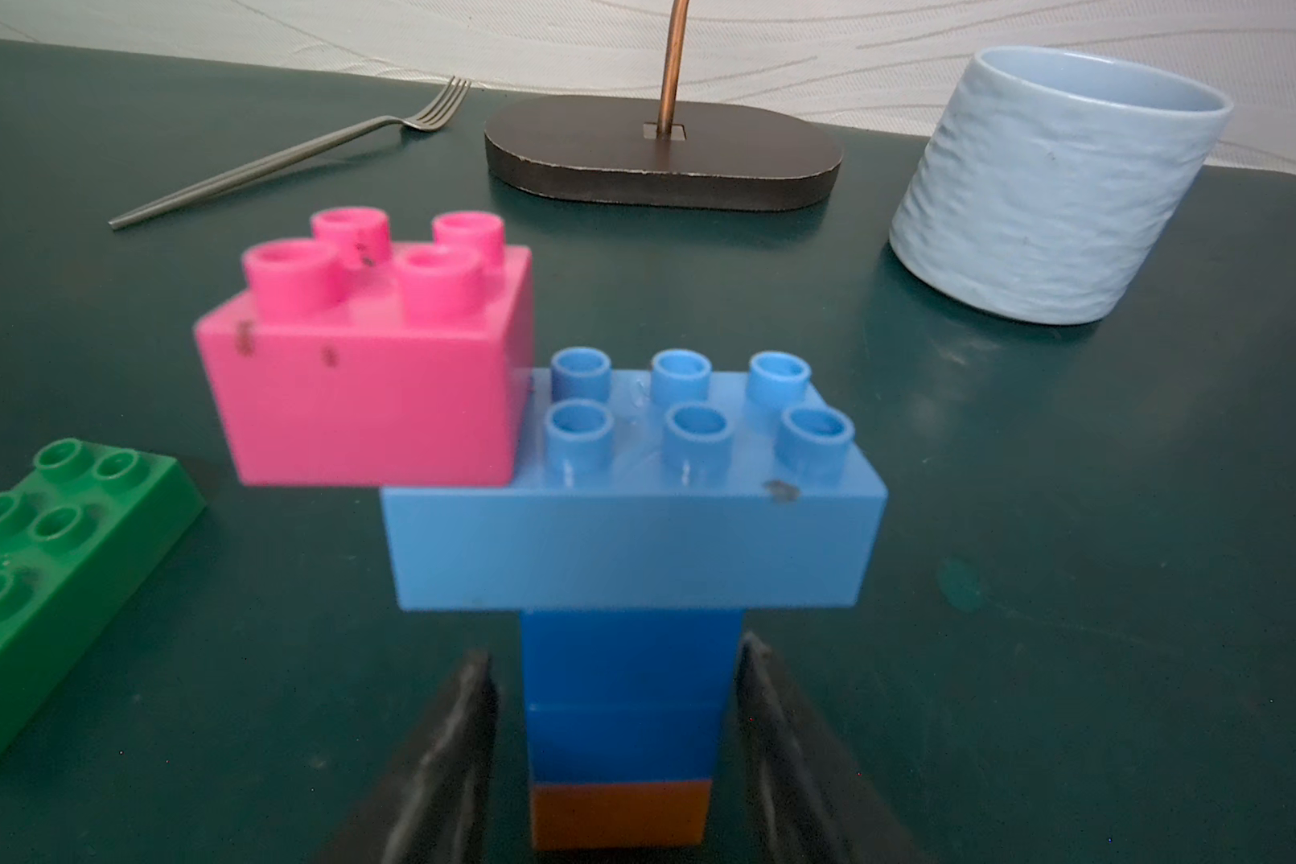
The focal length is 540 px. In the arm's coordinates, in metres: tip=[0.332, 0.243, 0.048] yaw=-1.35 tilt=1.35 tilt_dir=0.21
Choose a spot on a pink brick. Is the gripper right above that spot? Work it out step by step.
Pink brick: pixel (368, 352)
Where the gripper would land: (605, 681)
Offset right in the image ~ -0.026 m
Offset up in the image ~ 0.002 m
Image right, in the arm's axes = (cos(yaw), sin(yaw)) = (cos(-1.35), sin(-1.35)) = (0.219, -0.976)
Image up, in the arm's axes = (-sin(yaw), cos(yaw)) = (0.976, 0.219)
Move = offset right * image right + offset up * image up = -0.026 * (0.219, -0.976) + 0.002 * (0.976, 0.219) = (-0.004, 0.026) m
Goal = tip + move = (0.332, 0.243) + (-0.004, 0.026) = (0.328, 0.269) m
Length of the move = sqrt((-0.004)**2 + 0.026**2) = 0.026 m
Lined up (within 0.02 m)? 0.026 >= 0.02, so no
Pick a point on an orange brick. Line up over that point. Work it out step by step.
Orange brick: pixel (583, 815)
Where the gripper would land: (605, 681)
Offset right in the image ~ -0.003 m
Offset up in the image ~ -0.013 m
Image right, in the arm's axes = (cos(yaw), sin(yaw)) = (cos(-1.35), sin(-1.35)) = (0.219, -0.976)
Image up, in the arm's axes = (-sin(yaw), cos(yaw)) = (0.976, 0.219)
Move = offset right * image right + offset up * image up = -0.003 * (0.219, -0.976) + (-0.013) * (0.976, 0.219) = (-0.013, 0.000) m
Goal = tip + move = (0.332, 0.243) + (-0.013, 0.000) = (0.319, 0.243) m
Length of the move = sqrt((-0.013)**2 + 0.000**2) = 0.013 m
Lined up before moving (within 0.02 m)? 0.013 < 0.02, so yes
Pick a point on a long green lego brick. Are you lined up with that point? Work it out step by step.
Long green lego brick: pixel (57, 577)
Where the gripper would land: (605, 681)
Offset right in the image ~ -0.125 m
Offset up in the image ~ 0.026 m
Image right, in the arm's axes = (cos(yaw), sin(yaw)) = (cos(-1.35), sin(-1.35)) = (0.219, -0.976)
Image up, in the arm's axes = (-sin(yaw), cos(yaw)) = (0.976, 0.219)
Move = offset right * image right + offset up * image up = -0.125 * (0.219, -0.976) + 0.026 * (0.976, 0.219) = (-0.002, 0.128) m
Goal = tip + move = (0.332, 0.243) + (-0.002, 0.128) = (0.330, 0.371) m
Length of the move = sqrt((-0.002)**2 + 0.128**2) = 0.128 m
Lined up (within 0.02 m)? 0.128 >= 0.02, so no
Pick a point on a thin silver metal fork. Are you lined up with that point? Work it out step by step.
Thin silver metal fork: pixel (427, 121)
Where the gripper would land: (605, 681)
Offset right in the image ~ -0.131 m
Offset up in the image ~ 0.377 m
Image right, in the arm's axes = (cos(yaw), sin(yaw)) = (cos(-1.35), sin(-1.35)) = (0.219, -0.976)
Image up, in the arm's axes = (-sin(yaw), cos(yaw)) = (0.976, 0.219)
Move = offset right * image right + offset up * image up = -0.131 * (0.219, -0.976) + 0.377 * (0.976, 0.219) = (0.339, 0.210) m
Goal = tip + move = (0.332, 0.243) + (0.339, 0.210) = (0.671, 0.453) m
Length of the move = sqrt(0.339**2 + 0.210**2) = 0.399 m
Lined up (within 0.02 m)? 0.399 >= 0.02, so no
